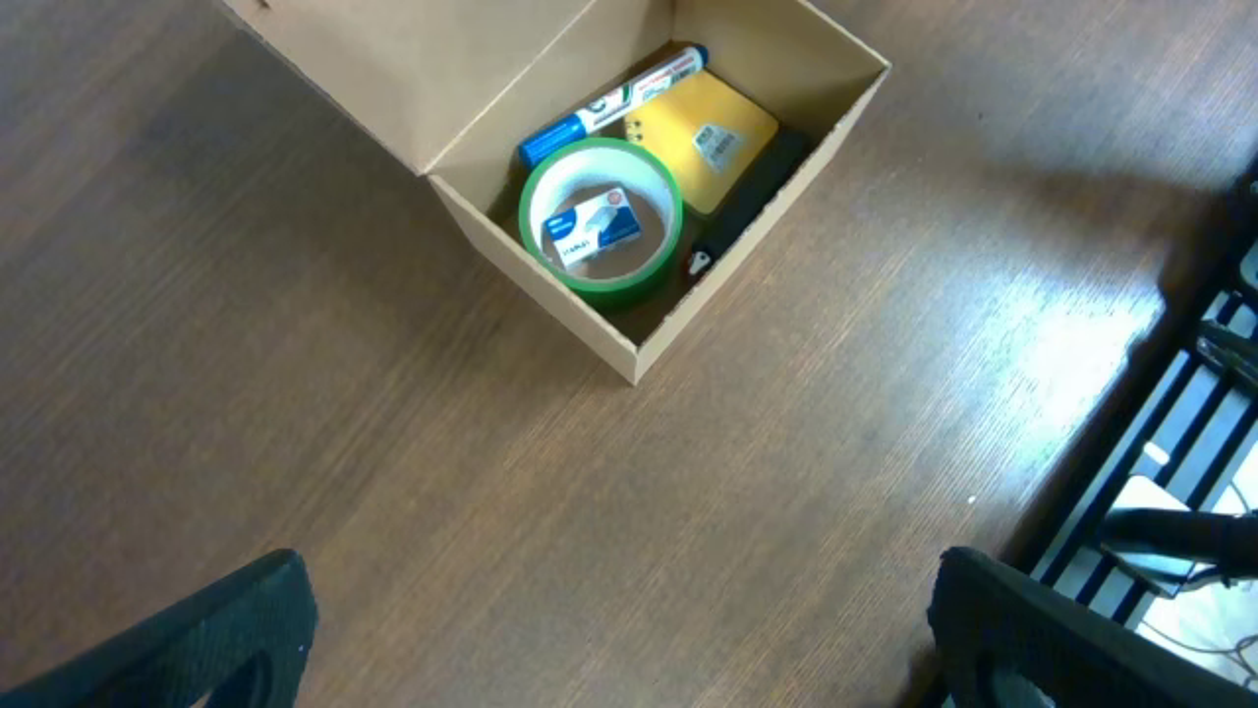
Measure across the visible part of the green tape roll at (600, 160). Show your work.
Physical span ≈ 9.2 cm
Edge pixels: (543, 161), (667, 273)
Span in pixels = √((667 − 543)² + (273 − 161)²) = 167 px
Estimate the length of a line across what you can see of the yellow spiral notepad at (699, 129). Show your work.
Physical span ≈ 6.9 cm
Edge pixels: (664, 94), (742, 172)
Span in pixels = √((742 − 664)² + (172 − 94)²) = 110 px
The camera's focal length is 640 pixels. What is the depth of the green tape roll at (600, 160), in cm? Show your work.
Distance = focal length × physical span ÷ span in pixels = 640 × 9.2 ÷ 167 = 35.3 cm
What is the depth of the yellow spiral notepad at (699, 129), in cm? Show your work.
Distance = focal length × physical span ÷ span in pixels = 640 × 6.9 ÷ 110 = 40.1 cm
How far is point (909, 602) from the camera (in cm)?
36.2
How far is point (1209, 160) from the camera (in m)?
0.405
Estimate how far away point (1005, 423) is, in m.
0.378
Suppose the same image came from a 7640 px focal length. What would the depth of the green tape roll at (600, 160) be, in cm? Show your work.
Distance = focal length × physical span ÷ span in pixels = 7640 × 9.2 ÷ 167 = 420.9 cm
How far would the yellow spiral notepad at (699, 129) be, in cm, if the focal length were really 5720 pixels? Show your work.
Distance = focal length × physical span ÷ span in pixels = 5720 × 6.9 ÷ 110 = 358.8 cm
